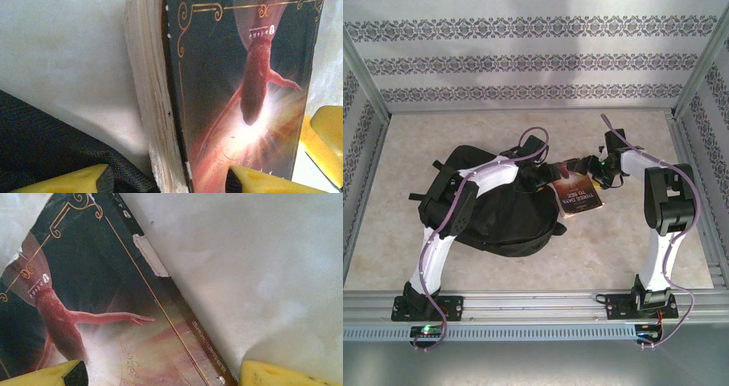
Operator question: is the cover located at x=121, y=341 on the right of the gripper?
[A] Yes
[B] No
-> B
